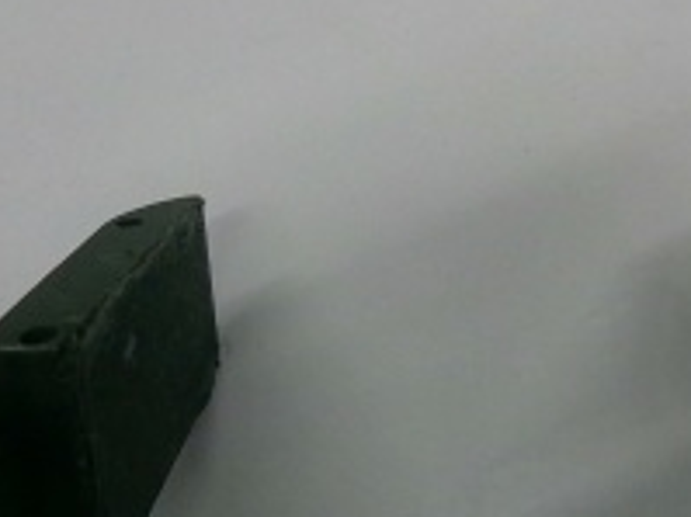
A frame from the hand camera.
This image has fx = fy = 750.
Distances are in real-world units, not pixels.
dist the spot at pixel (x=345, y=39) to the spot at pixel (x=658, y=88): 66 millimeters
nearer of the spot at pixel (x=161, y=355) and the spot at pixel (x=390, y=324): The spot at pixel (x=161, y=355)
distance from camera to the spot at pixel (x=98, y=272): 88 millimeters
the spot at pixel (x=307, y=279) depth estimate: 143 millimeters
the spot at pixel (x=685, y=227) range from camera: 142 millimeters
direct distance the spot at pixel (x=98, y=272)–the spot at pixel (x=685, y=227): 109 millimeters
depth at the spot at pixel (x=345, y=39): 158 millimeters
